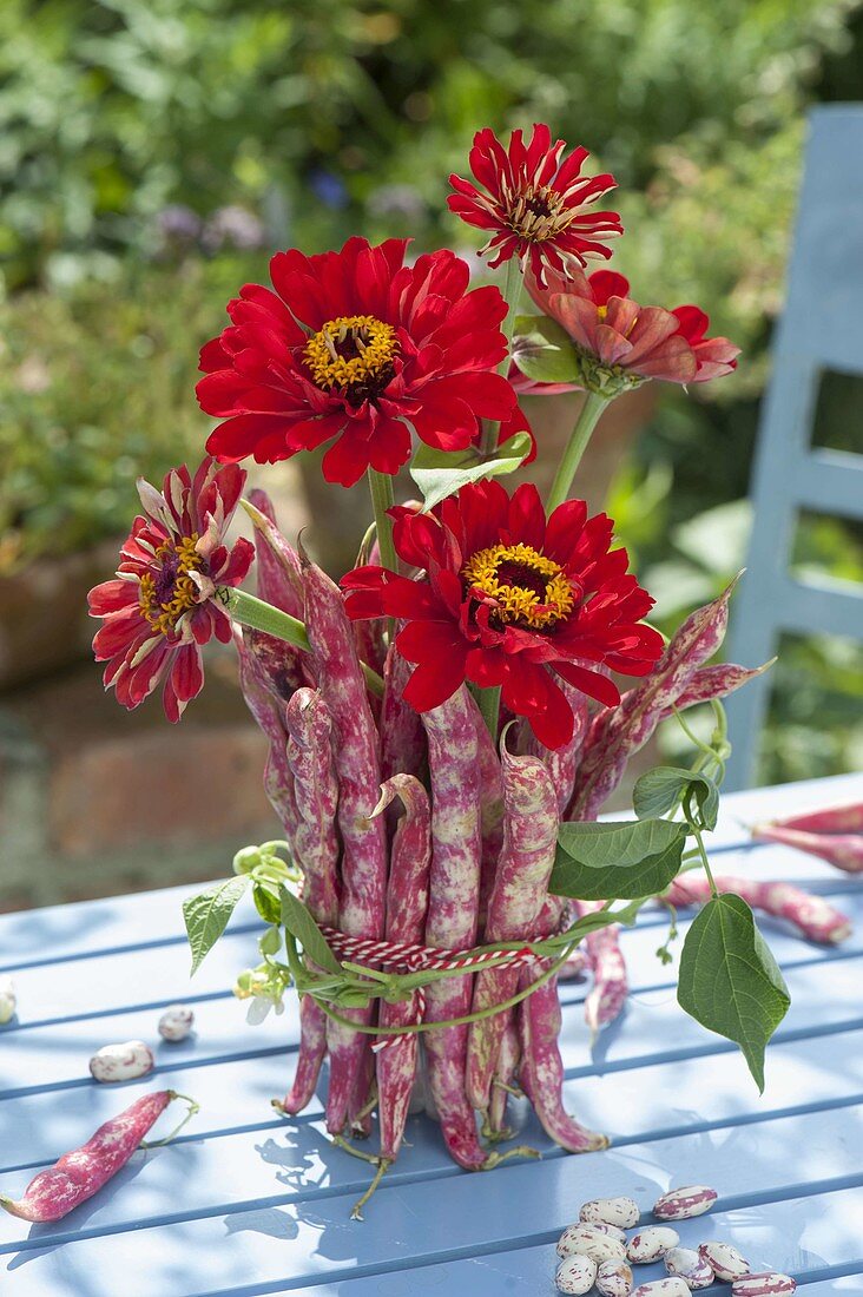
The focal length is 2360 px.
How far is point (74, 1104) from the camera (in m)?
0.779
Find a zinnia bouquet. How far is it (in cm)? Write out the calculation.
Location: (449, 663)
Edges: (480, 133), (480, 1169)
Size in the image = 1169 − 133 = 1036 px
Real size ≈ 30.3 cm
Distance from the camera = focal length × real size ÷ size in the image = 2360 × 30.3 ÷ 1036 = 69.0 cm
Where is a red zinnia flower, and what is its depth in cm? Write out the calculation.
Location: (356, 361)
Edges: (197, 389), (501, 335)
Size in the image = √((501 − 197)² + (389 − 335)²) = 309 px
Real size ≈ 8.6 cm
Distance from the camera = focal length × real size ÷ size in the image = 2360 × 8.6 ÷ 309 = 65.7 cm
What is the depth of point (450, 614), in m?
0.654
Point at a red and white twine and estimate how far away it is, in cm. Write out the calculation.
Location: (416, 963)
Edges: (334, 954), (539, 961)
Size in the image = √((539 − 334)² + (961 − 954)²) = 205 px
Real size ≈ 6.2 cm
Distance from the camera = focal length × real size ÷ size in the image = 2360 × 6.2 ÷ 205 = 71.4 cm
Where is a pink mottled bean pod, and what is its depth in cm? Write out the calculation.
Location: (349, 815)
Edges: (314, 566), (342, 1130)
Size in the image = √((342 − 314)² + (1130 − 566)²) = 565 px
Real size ≈ 16.8 cm
Distance from the camera = focal length × real size ÷ size in the image = 2360 × 16.8 ÷ 565 = 70.2 cm
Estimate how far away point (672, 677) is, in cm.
71.8
